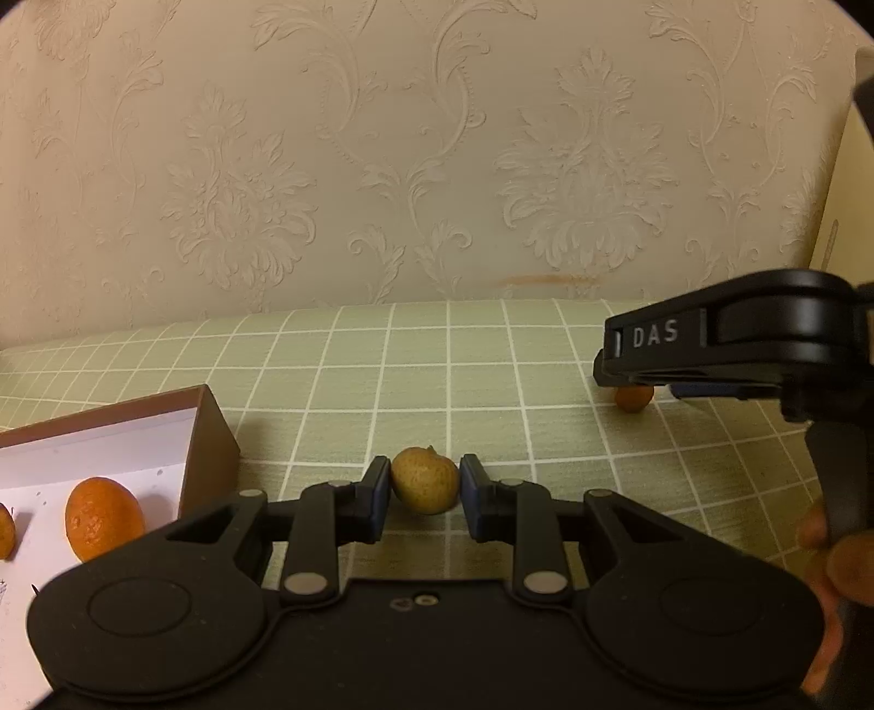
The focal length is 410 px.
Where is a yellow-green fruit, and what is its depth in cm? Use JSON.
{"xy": [423, 477], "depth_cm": 13.2}
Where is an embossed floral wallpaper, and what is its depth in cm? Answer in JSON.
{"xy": [195, 159], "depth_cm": 23.6}
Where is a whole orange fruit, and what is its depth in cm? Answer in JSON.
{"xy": [101, 516], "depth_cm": 11.6}
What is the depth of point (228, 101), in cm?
21.2
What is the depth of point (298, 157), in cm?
24.2
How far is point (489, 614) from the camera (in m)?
0.054
